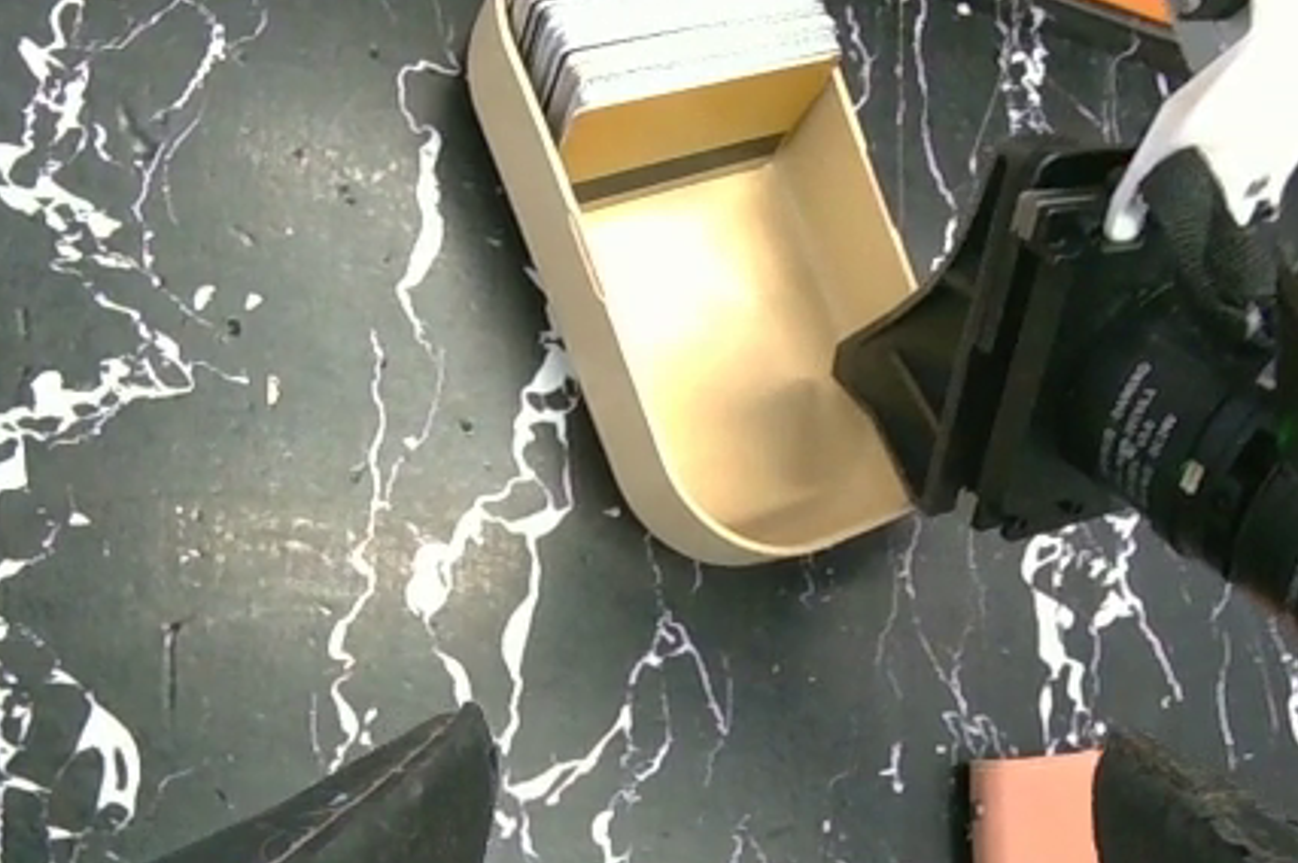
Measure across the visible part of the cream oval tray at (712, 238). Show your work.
True span ≈ 10.5 cm
Opposite edges: (543, 279), (866, 163)
Span in pixels = √((866 - 543)² + (279 - 163)²) = 343 px
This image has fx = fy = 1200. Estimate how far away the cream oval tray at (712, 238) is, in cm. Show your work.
Depth = focal length · true span / span in pixels = 1200 · 10.5 / 343 = 36.7 cm
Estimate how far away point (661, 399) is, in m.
0.360
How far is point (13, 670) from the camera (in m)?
0.277
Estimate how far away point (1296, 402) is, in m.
0.200
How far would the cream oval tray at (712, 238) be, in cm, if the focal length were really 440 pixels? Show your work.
Depth = focal length · true span / span in pixels = 440 · 10.5 / 343 = 13.5 cm
